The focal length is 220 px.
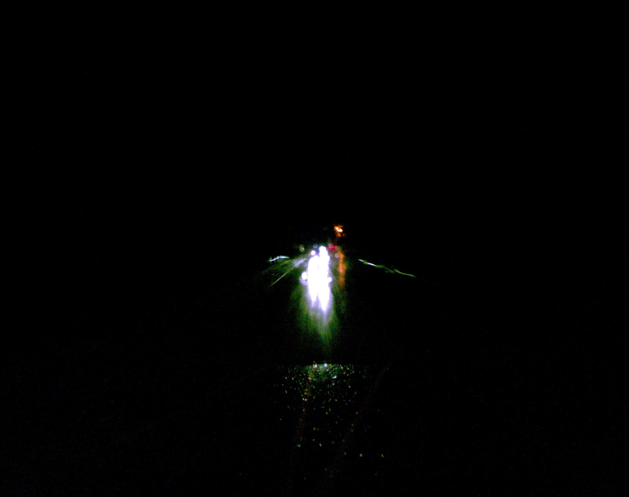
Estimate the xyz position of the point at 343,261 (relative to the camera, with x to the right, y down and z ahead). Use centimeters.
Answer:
(301, 122, 2433)

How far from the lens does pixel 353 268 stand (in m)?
17.2

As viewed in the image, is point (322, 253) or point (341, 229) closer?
point (322, 253)

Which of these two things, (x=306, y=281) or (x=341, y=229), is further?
(x=341, y=229)

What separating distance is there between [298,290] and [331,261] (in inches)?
656

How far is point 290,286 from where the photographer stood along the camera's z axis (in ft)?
32.9

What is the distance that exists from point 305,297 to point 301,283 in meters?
3.04

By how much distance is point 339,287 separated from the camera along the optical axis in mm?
9309

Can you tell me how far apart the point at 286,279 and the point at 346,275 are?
3.64m

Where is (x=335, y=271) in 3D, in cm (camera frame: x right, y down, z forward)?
(134, 144, 1518)

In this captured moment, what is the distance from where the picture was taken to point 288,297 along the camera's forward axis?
25.3ft

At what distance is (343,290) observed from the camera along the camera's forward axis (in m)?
8.84

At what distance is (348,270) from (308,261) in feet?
36.8

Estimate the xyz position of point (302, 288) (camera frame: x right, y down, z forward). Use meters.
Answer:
(-0.54, 1.59, 9.30)

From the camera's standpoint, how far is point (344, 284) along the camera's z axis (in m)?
10.1

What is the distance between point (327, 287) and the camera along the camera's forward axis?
9.42 metres

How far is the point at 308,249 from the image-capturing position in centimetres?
6713

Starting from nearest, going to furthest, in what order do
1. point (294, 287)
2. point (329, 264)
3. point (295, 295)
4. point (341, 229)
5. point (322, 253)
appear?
1. point (295, 295)
2. point (294, 287)
3. point (329, 264)
4. point (322, 253)
5. point (341, 229)

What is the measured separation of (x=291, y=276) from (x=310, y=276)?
3.81ft

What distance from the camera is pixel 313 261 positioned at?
87.0 ft

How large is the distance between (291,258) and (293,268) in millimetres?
16205

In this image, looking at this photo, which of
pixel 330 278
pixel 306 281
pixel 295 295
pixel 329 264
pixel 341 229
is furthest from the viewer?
pixel 341 229

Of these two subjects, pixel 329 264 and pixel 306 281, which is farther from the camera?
pixel 329 264
